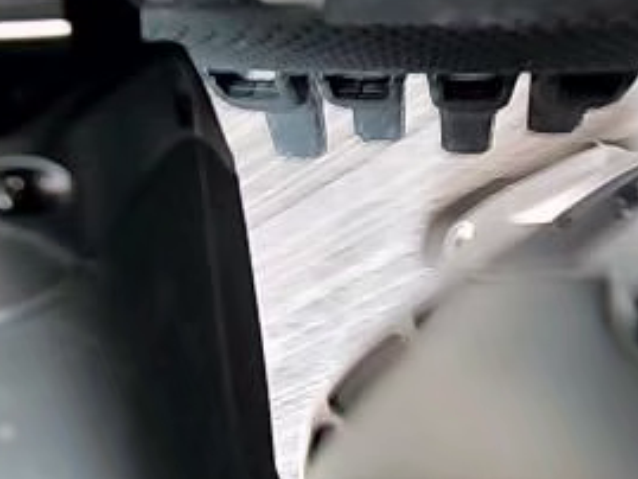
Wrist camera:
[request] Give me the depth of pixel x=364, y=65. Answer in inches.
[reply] approx. 3.1 inches
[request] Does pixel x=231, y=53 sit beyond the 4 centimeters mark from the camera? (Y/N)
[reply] Y
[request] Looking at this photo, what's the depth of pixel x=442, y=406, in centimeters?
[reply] approx. 7.3 centimeters
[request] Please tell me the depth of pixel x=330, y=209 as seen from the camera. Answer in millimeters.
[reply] approx. 706 millimeters
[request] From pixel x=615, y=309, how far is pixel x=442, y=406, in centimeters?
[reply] approx. 2.2 centimeters
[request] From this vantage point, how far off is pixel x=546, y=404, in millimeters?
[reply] approx. 68 millimeters
